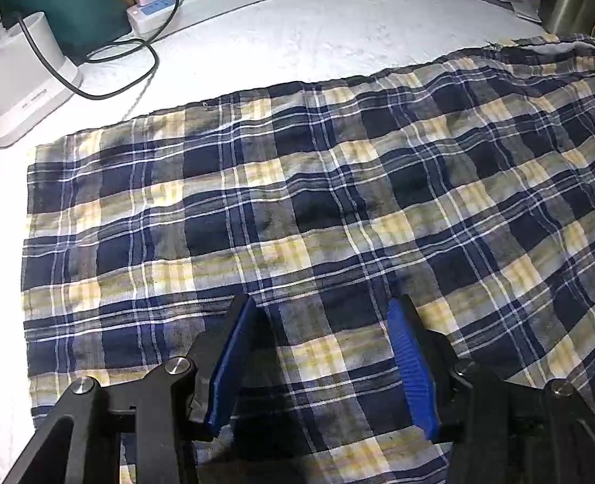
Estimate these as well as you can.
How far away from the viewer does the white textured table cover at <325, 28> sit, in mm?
Depth: 238 mm.
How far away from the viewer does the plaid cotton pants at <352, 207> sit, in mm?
Depth: 141 mm.
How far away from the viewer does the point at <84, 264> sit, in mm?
Depth: 134 mm.
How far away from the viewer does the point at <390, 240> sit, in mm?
Depth: 134 mm.
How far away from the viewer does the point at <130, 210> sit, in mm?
Depth: 145 mm.
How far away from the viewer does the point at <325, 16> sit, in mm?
Depth: 251 mm.
